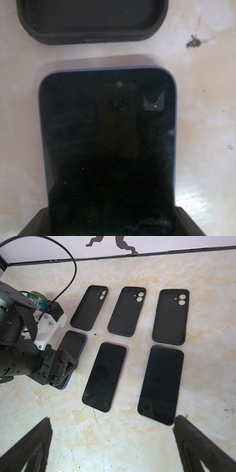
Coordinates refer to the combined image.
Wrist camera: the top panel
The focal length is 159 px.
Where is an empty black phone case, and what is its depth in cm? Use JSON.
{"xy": [90, 13], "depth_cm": 8.1}
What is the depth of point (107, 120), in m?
0.084
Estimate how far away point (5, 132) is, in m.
0.094
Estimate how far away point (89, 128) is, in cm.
8.5
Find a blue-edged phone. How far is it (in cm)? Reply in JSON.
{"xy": [108, 139], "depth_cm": 8.6}
